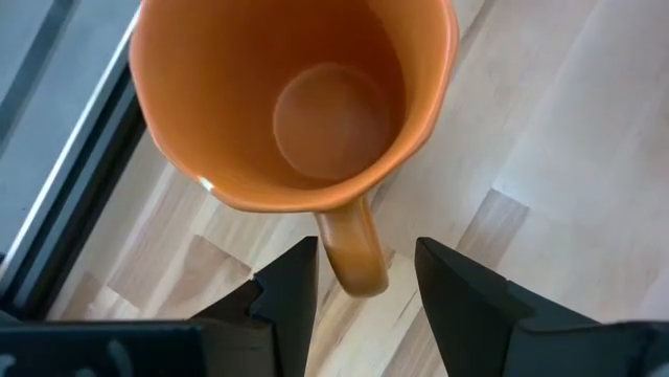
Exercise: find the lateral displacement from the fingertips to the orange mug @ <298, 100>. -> 1.1 inches left
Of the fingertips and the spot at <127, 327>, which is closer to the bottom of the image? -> the spot at <127, 327>
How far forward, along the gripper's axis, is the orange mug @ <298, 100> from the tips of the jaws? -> ~2.6 inches
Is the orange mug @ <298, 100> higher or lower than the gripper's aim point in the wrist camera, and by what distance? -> 1.6 inches up
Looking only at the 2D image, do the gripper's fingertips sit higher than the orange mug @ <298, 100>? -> no
